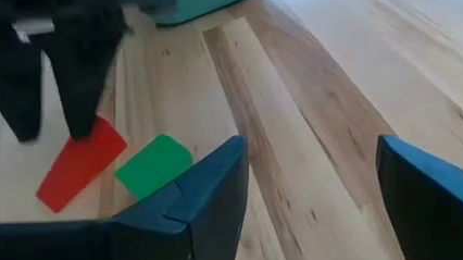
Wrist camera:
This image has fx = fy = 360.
(1) To crop this photo so the green block at column 162, row 160 is cut out but the red block at column 87, row 155 stays in, which side should be trimmed: right or left?
(A) left
(B) right
Solution: B
(2) For the red block at column 87, row 155 to come late in a sideways sweep across the picture, which side should the sweep start on, right or left?
(A) right
(B) left
Solution: A
